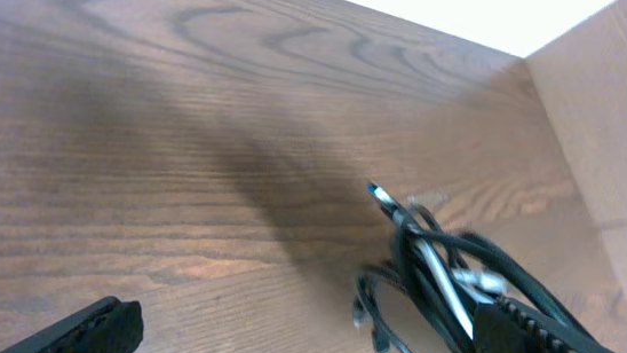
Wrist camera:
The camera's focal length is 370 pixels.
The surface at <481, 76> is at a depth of 71 centimetres.
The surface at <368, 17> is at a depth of 57 centimetres.
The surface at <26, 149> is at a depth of 26 centimetres.
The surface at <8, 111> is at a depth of 26 centimetres.
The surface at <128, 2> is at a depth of 34 centimetres.
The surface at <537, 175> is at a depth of 70 centimetres.
